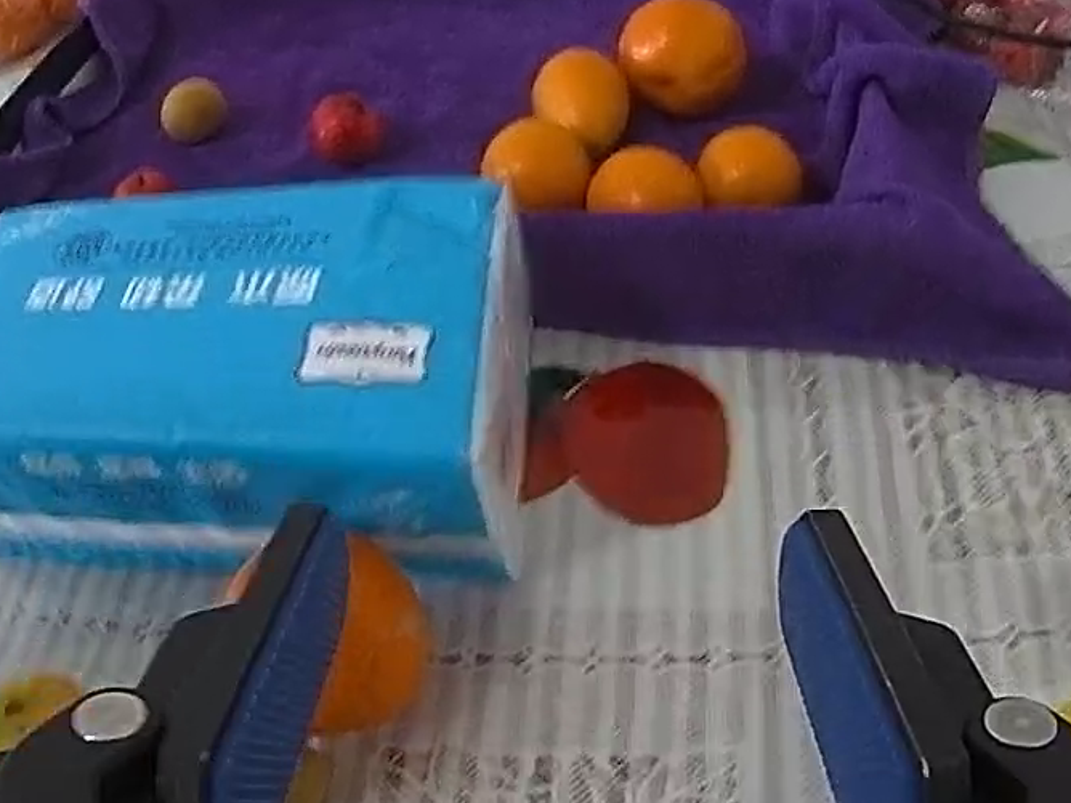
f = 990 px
Input: Which way does the orange located at column 682, row 44 slide in the picture if it's pulled away from the blue tissue pack, right or left?
(a) left (b) right
Output: b
Input: To swap the orange located at column 682, row 44 and the blue tissue pack, which way should someone at the camera slide the orange located at column 682, row 44, right or left?
(a) right (b) left
Output: b
Input: If a function returns true when its first argument is farther from the camera, does `check(the blue tissue pack, the orange located at column 682, row 44)` return true?
(a) no (b) yes
Output: a
Input: If this image were a map with north pointing down, which of the blue tissue pack or the orange located at column 682, row 44 would lie further north?
(a) the blue tissue pack (b) the orange
Output: a
Input: If the rule is 'grab the blue tissue pack unless it is closer to the camera than the orange located at column 682, row 44', should the blue tissue pack be grabbed?
(a) no (b) yes
Output: a
